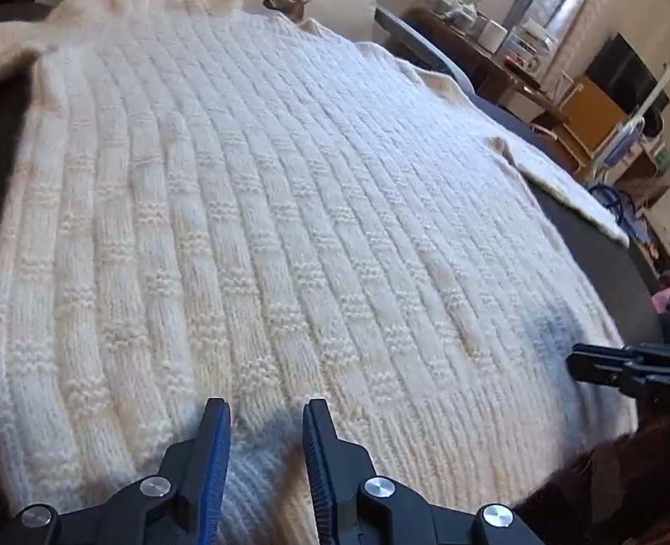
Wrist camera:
Distance of the point at (28,446) from the lens (centimetres)? A rough figure will do.
Answer: ~8 centimetres
Camera distance of the point at (451,402) (centimetres)? A rough figure will do.
Answer: ~17 centimetres
Which is the more faraway one, the point at (273,64) or the point at (288,395)?
Answer: the point at (273,64)
Pick the farther one: the point at (522,382) or the point at (428,152).
Answer: the point at (428,152)
Could you work out the distance between the point at (273,64) and the point at (522,382) (centimetres)? A rough figure will do.
Answer: ~31 centimetres
Quick one: depth of the point at (172,434) (centimetres)? A rough figure will do.
Answer: ~11 centimetres
Not the pixel distance, the real one: how far is the point at (288,395) from the point at (28,446) (centimetres)? A rough figure will do.
Answer: ~9 centimetres
